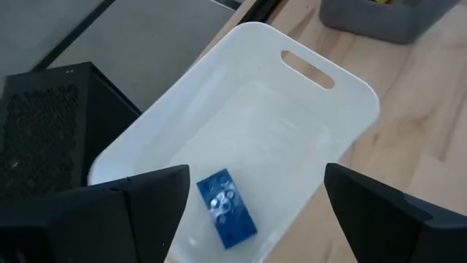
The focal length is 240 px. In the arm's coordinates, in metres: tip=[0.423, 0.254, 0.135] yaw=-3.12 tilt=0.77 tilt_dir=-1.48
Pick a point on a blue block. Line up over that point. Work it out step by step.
Blue block: pixel (227, 208)
Where the gripper would land: (256, 208)
Offset right in the image ≈ -0.027 m
Offset up in the image ≈ -0.001 m
Image right, in the arm's axes = (cos(yaw), sin(yaw)) = (cos(-3.12), sin(-3.12)) = (-1.000, -0.022)
Image up, in the arm's axes = (-sin(yaw), cos(yaw)) = (0.022, -1.000)
Move = offset right · image right + offset up · image up = -0.027 · (-1.000, -0.022) + (-0.001) · (0.022, -1.000) = (0.027, 0.002) m
Goal = tip + move = (0.423, 0.254) + (0.027, 0.002) = (0.450, 0.256) m
Length of the move = √(0.027² + 0.002²) = 0.027 m
Lined up before moving (within 0.02 m)? 0.027 ≥ 0.02, so no
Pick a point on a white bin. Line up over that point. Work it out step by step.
White bin: pixel (350, 80)
Where the gripper would land: (256, 208)
Offset right in the image ≈ 0.077 m
Offset up in the image ≈ 0.086 m
Image right, in the arm's axes = (cos(yaw), sin(yaw)) = (cos(-3.12), sin(-3.12)) = (-1.000, -0.022)
Image up, in the arm's axes = (-sin(yaw), cos(yaw)) = (0.022, -1.000)
Move = offset right · image right + offset up · image up = 0.077 · (-1.000, -0.022) + 0.086 · (0.022, -1.000) = (-0.075, -0.088) m
Goal = tip + move = (0.423, 0.254) + (-0.075, -0.088) = (0.348, 0.166) m
Length of the move = √((-0.075)² + (-0.088)²) = 0.116 m
Lined up before moving (within 0.02 m)? 0.116 ≥ 0.02, so no
